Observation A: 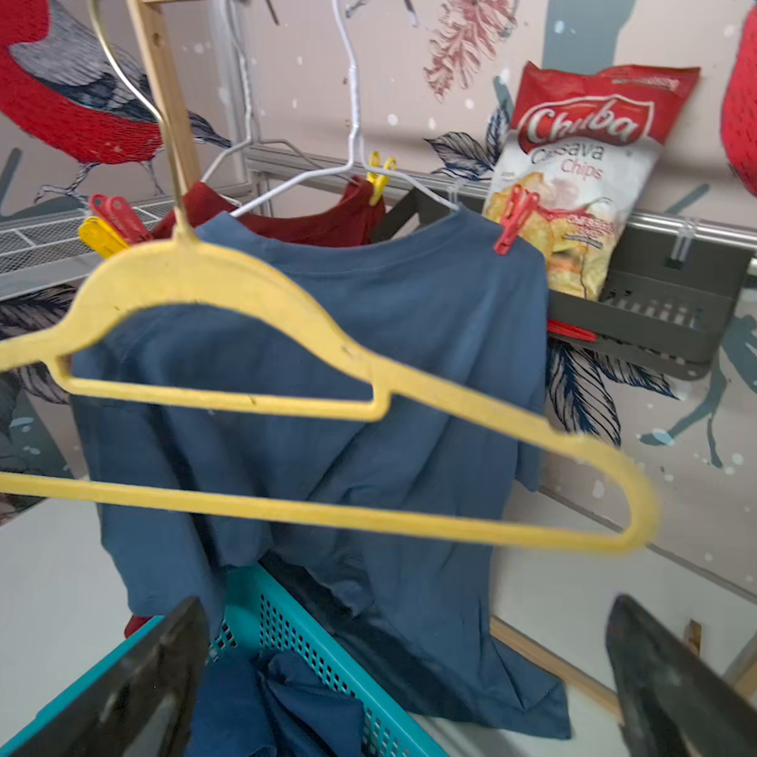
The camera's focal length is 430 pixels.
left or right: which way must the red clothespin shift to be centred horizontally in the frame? Left
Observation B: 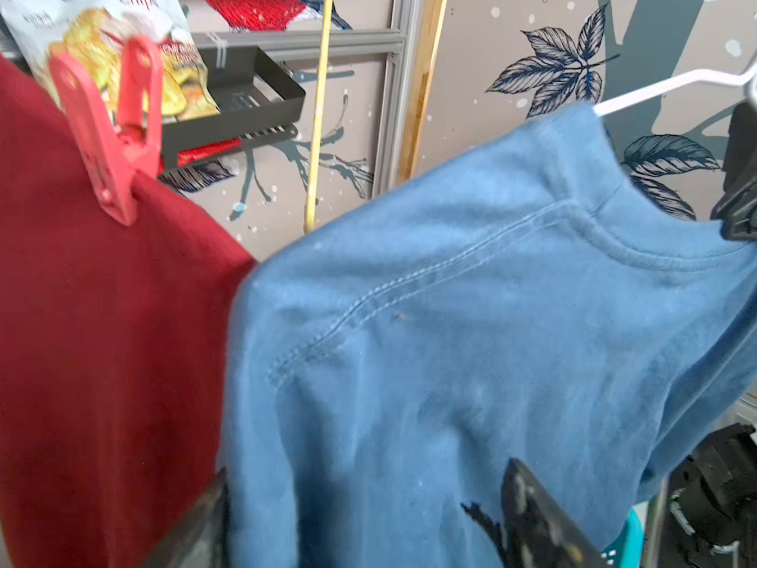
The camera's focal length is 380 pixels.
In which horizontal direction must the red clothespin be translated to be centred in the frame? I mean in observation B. Right
